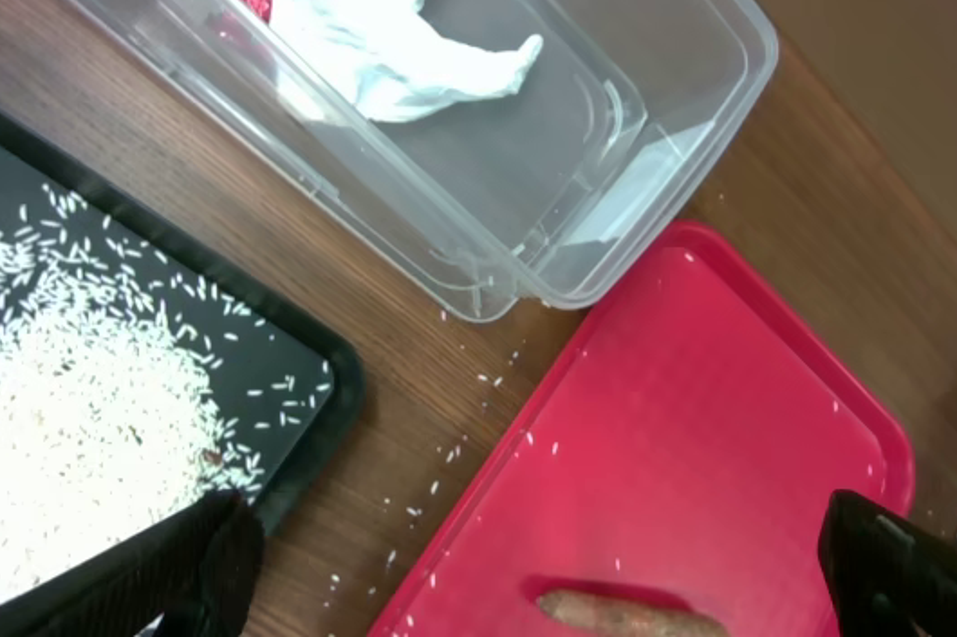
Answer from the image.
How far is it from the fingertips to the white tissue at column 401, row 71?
10.7in.
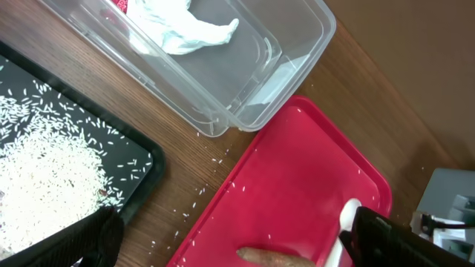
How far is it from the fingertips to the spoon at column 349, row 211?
14.8in.
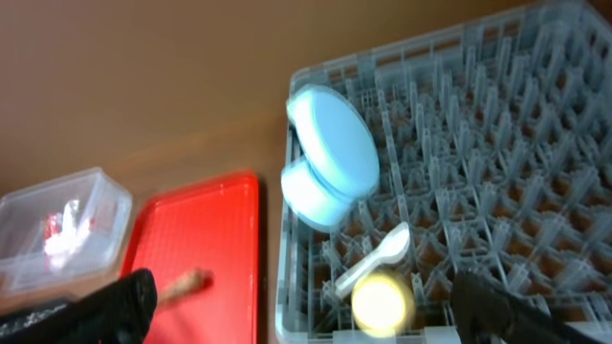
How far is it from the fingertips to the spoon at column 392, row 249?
12.1in.
